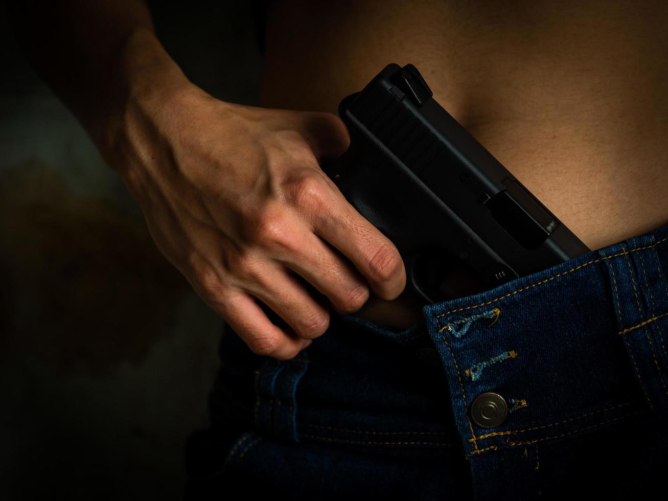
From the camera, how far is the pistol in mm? 345 mm or so.
